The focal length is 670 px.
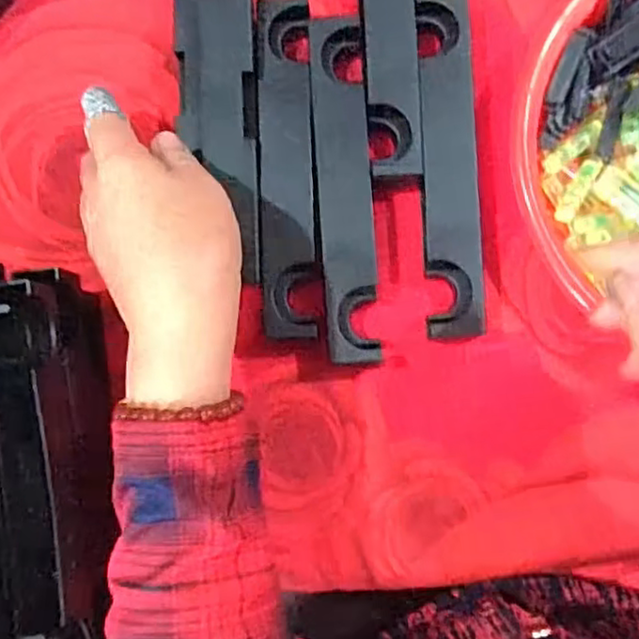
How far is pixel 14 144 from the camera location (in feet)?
1.372

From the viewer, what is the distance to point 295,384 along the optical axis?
1.234ft

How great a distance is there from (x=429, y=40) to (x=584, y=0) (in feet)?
0.283

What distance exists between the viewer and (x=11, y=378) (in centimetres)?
31.8

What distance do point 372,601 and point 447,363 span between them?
0.160 m

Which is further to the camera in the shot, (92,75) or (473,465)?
(92,75)

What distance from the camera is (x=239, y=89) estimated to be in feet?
1.214

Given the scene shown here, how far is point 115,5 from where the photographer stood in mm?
426

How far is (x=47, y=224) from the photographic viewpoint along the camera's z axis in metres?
0.413

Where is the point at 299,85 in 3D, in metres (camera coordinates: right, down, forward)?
(-0.011, -0.133, 0.379)

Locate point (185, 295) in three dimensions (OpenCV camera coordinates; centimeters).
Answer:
(-5.7, -1.0, 28.5)

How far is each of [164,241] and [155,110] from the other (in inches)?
6.22

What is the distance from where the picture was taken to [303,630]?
0.408 m

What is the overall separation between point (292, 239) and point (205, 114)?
0.087m

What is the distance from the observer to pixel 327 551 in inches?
14.59

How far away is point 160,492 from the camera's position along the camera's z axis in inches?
10.53

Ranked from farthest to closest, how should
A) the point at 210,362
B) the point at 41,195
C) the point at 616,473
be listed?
the point at 41,195 → the point at 616,473 → the point at 210,362

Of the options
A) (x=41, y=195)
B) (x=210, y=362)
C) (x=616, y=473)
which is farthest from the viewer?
(x=41, y=195)

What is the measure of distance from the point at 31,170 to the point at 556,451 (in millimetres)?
355

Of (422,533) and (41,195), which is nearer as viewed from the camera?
(422,533)

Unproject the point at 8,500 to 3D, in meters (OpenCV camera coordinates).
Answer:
(-0.143, 0.083, 0.310)

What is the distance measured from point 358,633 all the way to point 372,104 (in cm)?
31.4

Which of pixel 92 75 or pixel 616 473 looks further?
pixel 92 75
